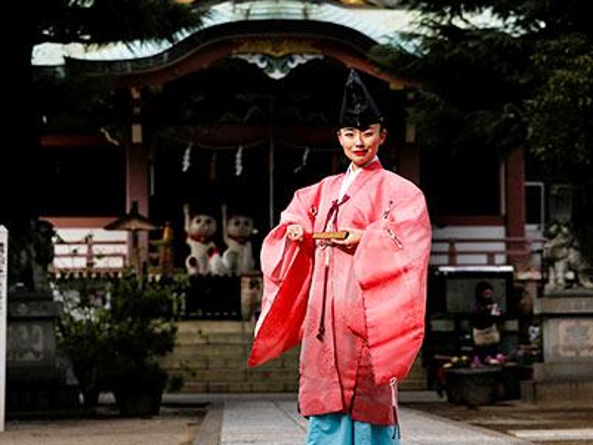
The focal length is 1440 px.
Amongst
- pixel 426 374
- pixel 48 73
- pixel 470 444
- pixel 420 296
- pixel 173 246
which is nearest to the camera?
pixel 420 296

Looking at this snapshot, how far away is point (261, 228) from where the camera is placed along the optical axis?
2806 cm

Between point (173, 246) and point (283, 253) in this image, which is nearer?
point (283, 253)

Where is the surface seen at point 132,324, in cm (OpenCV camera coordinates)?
(-171, 106, 1502)

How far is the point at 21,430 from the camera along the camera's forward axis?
1302 centimetres

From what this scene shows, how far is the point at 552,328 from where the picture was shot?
18.3 m

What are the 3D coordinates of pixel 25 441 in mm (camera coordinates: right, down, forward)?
(-2162, 1749, 11539)

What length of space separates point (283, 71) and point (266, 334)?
1736 centimetres

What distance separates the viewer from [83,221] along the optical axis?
88.0 feet

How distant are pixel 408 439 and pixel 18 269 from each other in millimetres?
6916

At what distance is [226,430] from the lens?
1145 cm

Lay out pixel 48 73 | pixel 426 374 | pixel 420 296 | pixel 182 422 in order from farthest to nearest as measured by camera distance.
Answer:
pixel 426 374 > pixel 48 73 > pixel 182 422 > pixel 420 296

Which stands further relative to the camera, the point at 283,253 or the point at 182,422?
the point at 182,422

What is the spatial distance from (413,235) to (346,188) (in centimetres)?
47

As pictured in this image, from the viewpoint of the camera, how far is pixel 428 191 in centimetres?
2766

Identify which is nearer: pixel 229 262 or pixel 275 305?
pixel 275 305

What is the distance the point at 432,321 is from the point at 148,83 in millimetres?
6459

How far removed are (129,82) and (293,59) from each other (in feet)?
9.15

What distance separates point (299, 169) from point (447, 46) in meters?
8.23

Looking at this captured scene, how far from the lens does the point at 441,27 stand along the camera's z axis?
19.7 metres

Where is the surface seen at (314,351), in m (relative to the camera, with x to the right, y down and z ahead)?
(0.08, 0.61, 6.87)

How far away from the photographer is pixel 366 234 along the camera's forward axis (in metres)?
6.86

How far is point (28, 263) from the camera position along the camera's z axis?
16.2 m
